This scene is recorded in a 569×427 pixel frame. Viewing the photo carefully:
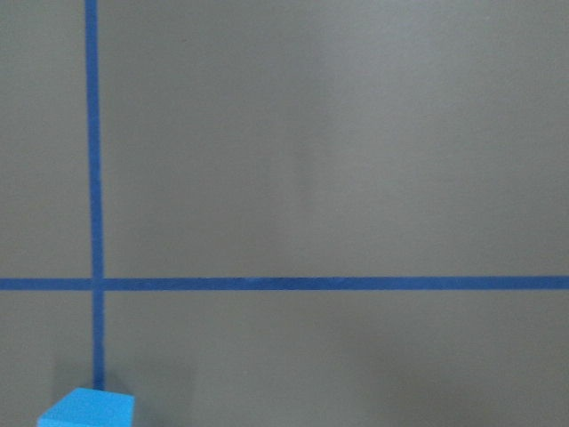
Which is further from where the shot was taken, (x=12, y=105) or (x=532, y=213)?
(x=12, y=105)

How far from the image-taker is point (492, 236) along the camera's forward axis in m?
0.301

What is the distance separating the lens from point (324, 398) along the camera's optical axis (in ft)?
1.039

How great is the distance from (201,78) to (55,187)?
0.145 metres

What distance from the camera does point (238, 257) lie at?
1.040 feet

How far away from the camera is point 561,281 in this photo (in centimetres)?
29.9

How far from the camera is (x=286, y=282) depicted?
315 mm

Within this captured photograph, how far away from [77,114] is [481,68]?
307 mm

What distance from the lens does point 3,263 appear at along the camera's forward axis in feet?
1.092

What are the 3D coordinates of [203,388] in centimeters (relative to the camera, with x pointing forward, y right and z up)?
(32.4, -6.4, -13.9)

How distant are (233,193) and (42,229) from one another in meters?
0.158

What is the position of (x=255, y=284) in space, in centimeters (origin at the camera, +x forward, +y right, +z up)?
(31.7, -2.2, -5.6)

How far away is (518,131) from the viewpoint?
11.67 inches

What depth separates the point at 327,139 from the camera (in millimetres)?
308

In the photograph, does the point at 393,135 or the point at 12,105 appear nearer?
the point at 393,135

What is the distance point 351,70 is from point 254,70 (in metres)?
0.073

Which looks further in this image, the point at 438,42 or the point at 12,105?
the point at 12,105

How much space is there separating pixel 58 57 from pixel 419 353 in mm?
361

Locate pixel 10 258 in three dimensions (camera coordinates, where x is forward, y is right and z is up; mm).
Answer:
(332, -223, -38)

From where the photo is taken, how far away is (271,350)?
1.044ft

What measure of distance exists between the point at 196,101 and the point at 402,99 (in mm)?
154
